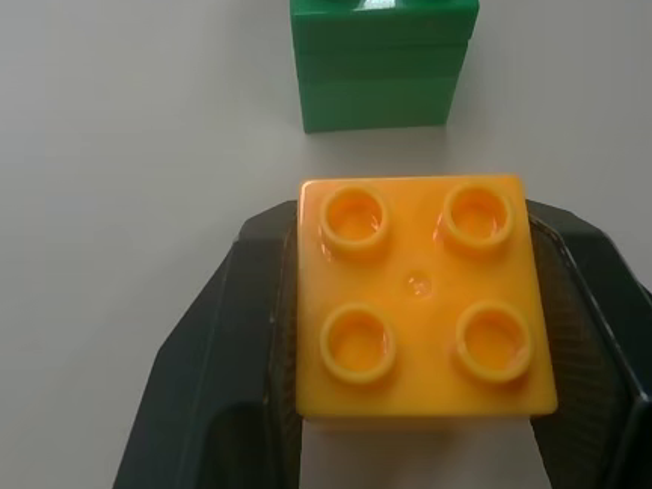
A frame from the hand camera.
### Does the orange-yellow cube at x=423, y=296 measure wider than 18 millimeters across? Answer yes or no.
yes

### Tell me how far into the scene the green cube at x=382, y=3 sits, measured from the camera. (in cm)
9.6

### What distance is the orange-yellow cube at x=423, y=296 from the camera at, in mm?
79

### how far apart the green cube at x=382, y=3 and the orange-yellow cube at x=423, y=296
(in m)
0.047

